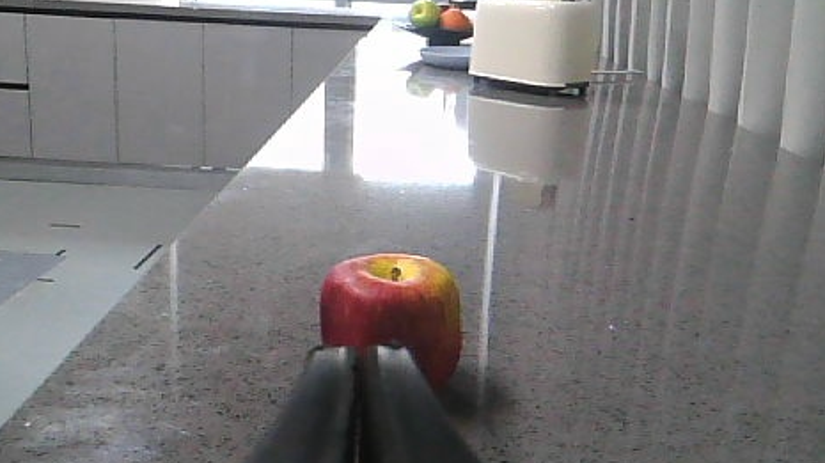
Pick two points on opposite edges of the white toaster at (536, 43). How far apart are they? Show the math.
Actual span ≈ 23.8 cm
Opposite edges: (470, 40), (596, 46)
Span in the image = sqrt((596 - 470)^2 + (46 - 40)^2) = 126 px
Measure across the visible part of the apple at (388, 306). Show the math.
Actual span ≈ 7.3 cm
Opposite edges: (322, 285), (462, 331)
Span in the image = sqrt((462 - 322)^2 + (331 - 285)^2) = 147 px
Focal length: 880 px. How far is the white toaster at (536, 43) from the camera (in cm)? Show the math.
Distance from the camera = focal length * actual span / span in the image = 880 * 23.8 / 126 = 166.2 cm
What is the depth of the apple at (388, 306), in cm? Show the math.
Distance from the camera = focal length * actual span / span in the image = 880 * 7.3 / 147 = 43.7 cm
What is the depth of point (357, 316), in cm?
41.5
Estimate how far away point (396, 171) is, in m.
0.935
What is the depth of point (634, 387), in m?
0.452
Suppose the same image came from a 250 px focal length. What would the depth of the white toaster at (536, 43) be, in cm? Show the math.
Distance from the camera = focal length * actual span / span in the image = 250 * 23.8 / 126 = 47.2 cm
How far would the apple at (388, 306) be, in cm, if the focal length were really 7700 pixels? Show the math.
Distance from the camera = focal length * actual span / span in the image = 7700 * 7.3 / 147 = 382.4 cm
